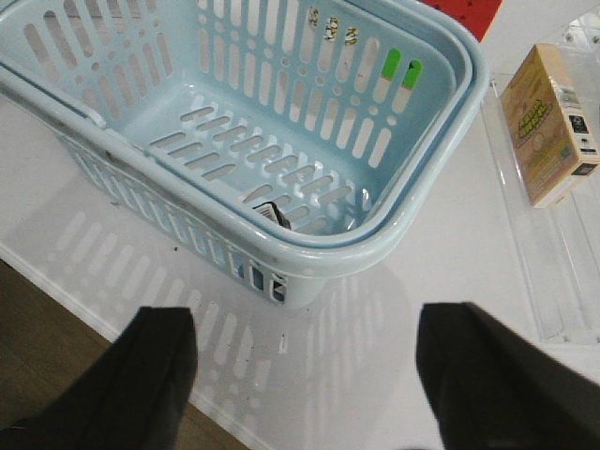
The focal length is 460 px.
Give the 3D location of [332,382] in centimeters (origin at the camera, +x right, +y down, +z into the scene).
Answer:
(2.9, 13.9, 38.3)

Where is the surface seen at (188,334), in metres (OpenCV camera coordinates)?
(-0.025, 0.028, 0.106)

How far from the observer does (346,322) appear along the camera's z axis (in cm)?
40.8

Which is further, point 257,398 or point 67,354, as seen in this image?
point 67,354

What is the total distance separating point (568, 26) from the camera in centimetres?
49.9

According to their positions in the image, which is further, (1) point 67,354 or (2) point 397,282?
(1) point 67,354

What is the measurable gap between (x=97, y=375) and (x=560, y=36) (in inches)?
22.18

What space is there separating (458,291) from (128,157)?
0.322m

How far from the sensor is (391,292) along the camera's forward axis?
42.6 centimetres

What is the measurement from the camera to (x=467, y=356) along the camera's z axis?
3.59 inches

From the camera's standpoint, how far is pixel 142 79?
45.9 cm

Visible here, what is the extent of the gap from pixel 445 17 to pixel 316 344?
27.5 centimetres

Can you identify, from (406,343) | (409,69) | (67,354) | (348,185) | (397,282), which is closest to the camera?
(409,69)

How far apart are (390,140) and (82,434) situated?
14.94 inches

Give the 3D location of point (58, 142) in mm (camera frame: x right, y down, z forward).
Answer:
(-240, -72, 469)

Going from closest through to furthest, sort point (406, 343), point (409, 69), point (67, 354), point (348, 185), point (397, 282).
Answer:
point (409, 69)
point (406, 343)
point (397, 282)
point (348, 185)
point (67, 354)

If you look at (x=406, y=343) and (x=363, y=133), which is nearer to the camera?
(x=406, y=343)

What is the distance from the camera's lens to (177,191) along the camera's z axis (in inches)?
9.55

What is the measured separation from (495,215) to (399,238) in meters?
0.279

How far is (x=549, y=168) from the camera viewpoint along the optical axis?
1.491ft

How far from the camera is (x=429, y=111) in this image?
362mm

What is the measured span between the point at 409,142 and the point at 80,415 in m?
0.356

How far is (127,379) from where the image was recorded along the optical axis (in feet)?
0.280
